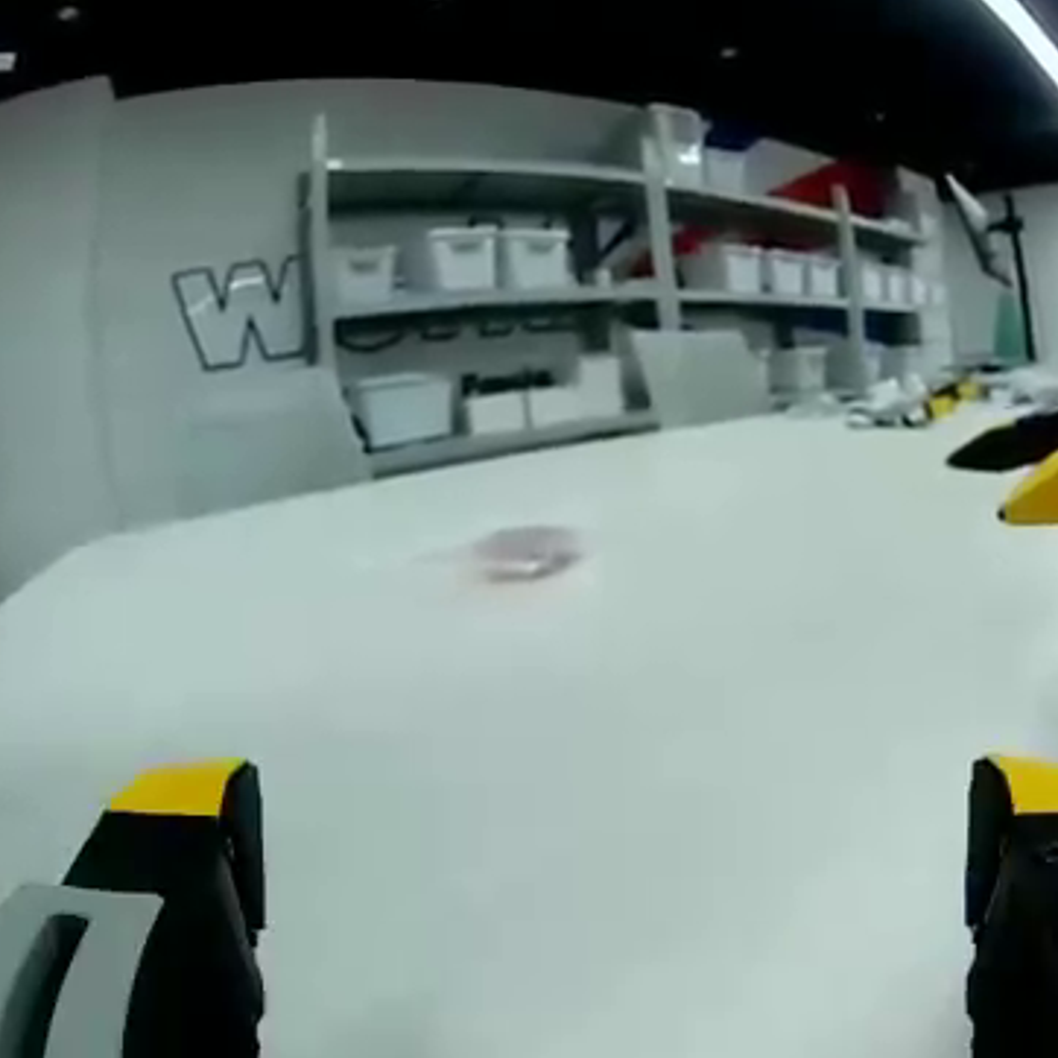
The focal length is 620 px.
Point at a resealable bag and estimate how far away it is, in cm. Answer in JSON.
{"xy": [527, 556], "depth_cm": 44.9}
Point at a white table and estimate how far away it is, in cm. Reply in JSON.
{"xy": [632, 735], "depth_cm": 21.1}
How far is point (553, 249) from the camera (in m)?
2.093
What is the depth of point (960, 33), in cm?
242.4
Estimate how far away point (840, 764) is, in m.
0.179
